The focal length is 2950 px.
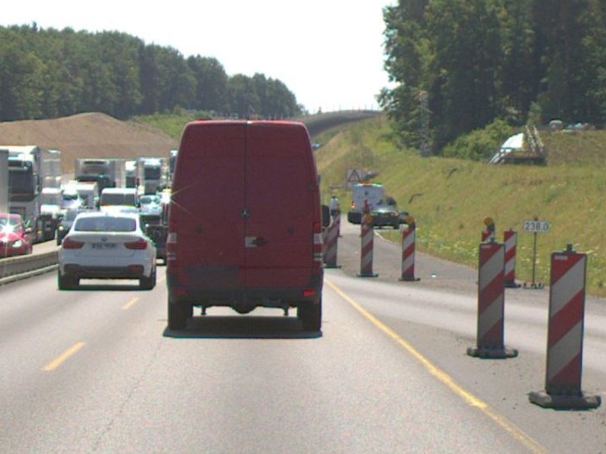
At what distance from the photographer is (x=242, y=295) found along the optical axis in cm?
3561

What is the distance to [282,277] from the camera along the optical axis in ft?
117

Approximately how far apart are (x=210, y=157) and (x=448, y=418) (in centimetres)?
1467

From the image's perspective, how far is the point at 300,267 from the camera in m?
35.6

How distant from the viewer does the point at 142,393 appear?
23748 millimetres

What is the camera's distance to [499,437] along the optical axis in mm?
19536

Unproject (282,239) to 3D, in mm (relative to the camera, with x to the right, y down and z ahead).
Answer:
(-239, 149, 35507)

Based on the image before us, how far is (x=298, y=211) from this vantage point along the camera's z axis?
35604mm

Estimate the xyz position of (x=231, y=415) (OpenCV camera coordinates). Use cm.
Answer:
(-51, 136, 2135)

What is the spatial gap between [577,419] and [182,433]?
3.26m

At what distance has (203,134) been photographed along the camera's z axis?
3557 cm

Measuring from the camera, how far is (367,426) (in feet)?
67.1

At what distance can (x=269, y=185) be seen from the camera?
35570 millimetres

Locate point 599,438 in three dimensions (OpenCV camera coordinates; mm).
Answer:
(1971, 1401, 19603)
